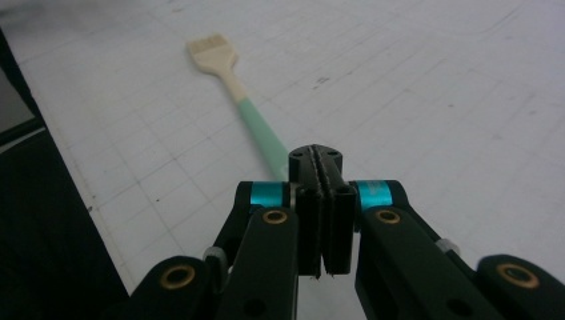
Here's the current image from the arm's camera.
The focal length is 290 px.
Give the depth of point (321,291) relative to the camera.
approx. 120 mm
Please compare point (207,198) and point (329,264) and say which is nearer to the camera.
point (329,264)
Camera-wise, point (464,239) or point (517,140), which is closer?
point (464,239)
